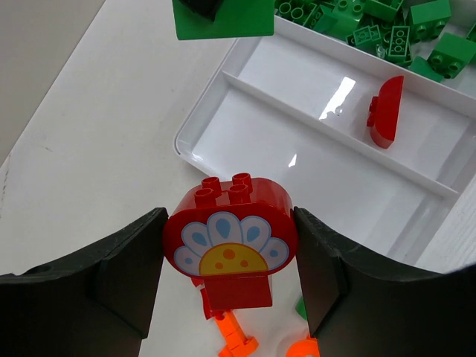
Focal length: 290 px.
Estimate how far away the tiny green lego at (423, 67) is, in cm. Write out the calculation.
Physical span ≈ 3.1 cm
Endpoints: (413, 62), (443, 77)
Span in pixels = √((443 - 413)² + (77 - 62)²) = 34 px
Depth = focal length · physical span / span in pixels = 290 · 3.1 / 34 = 26.4 cm
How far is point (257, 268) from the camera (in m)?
0.133
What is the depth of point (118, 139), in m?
0.397
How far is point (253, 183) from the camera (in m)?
0.144
